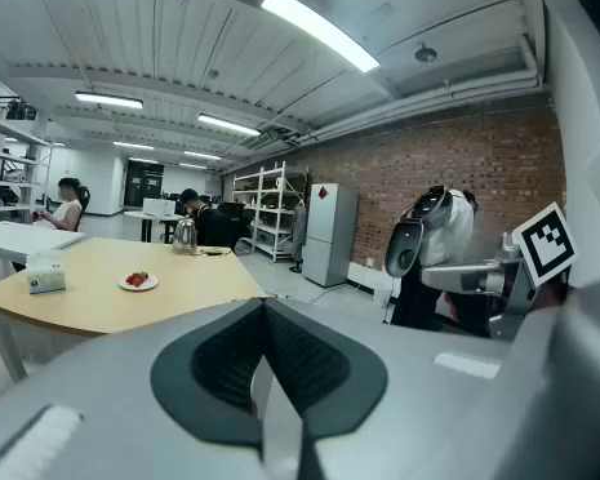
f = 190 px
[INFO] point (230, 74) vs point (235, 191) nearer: Point (230, 74)
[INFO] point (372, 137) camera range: 9.2 feet
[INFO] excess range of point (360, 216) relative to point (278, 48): 5.1 feet
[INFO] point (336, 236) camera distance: 9.2 feet
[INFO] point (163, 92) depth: 6.1 feet
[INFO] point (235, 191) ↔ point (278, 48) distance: 12.5 feet
